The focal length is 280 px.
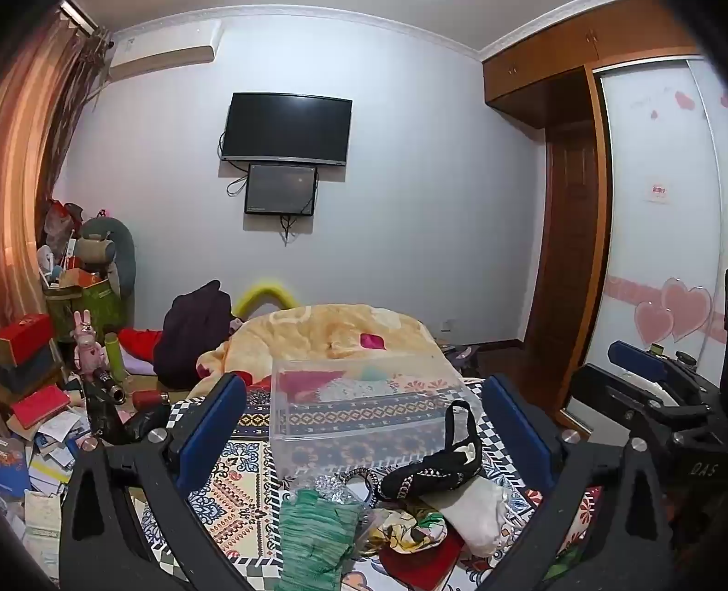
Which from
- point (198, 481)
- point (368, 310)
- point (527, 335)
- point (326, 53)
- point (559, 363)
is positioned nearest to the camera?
point (198, 481)

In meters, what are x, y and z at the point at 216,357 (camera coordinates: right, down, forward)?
(-0.436, 0.183, 0.742)

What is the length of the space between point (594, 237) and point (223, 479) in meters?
2.303

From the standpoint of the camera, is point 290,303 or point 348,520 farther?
point 290,303

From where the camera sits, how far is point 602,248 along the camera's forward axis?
988 mm

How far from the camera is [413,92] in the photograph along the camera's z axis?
1.542 m

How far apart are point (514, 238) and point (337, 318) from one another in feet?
5.892

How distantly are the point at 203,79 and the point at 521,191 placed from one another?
2488 mm

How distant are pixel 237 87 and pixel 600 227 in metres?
2.147

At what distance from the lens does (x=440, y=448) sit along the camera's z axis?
12.24 inches

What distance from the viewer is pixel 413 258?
184.7 centimetres

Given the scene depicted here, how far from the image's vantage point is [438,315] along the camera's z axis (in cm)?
201.7

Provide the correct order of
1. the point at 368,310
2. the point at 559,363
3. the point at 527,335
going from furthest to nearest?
the point at 527,335 → the point at 559,363 → the point at 368,310

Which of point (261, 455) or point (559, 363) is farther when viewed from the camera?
point (559, 363)

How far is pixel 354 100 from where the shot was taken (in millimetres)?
1469

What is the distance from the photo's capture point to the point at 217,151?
1.334 m

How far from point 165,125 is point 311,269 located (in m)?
1.354

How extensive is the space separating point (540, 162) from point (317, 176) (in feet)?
6.353

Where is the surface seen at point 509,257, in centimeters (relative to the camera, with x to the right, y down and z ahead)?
(118.5, -30.6, 208.4)

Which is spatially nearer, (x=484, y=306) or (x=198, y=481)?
(x=198, y=481)

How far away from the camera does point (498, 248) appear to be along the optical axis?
79.91 inches

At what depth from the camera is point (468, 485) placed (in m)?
0.212

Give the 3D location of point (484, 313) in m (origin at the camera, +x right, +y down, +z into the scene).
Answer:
(0.973, 0.147, 2.145)
